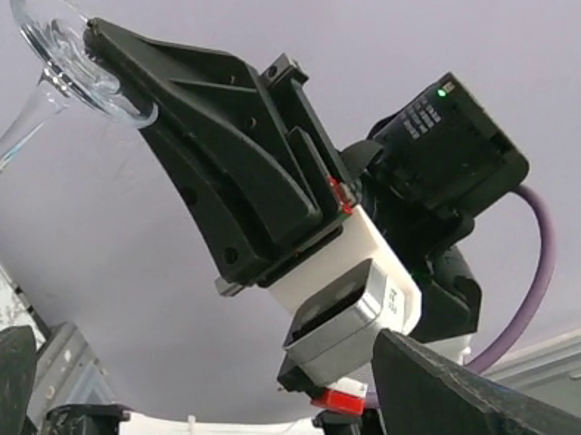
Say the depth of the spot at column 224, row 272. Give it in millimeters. It's 256 mm away.
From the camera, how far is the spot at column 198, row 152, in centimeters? The depth is 25.3 cm.
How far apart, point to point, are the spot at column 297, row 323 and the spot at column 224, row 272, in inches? Straight line: 1.6 in.
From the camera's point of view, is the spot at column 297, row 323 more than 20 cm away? Yep.
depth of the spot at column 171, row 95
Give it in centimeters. 24.0 cm.
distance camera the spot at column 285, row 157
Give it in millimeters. It's about 259 mm away.
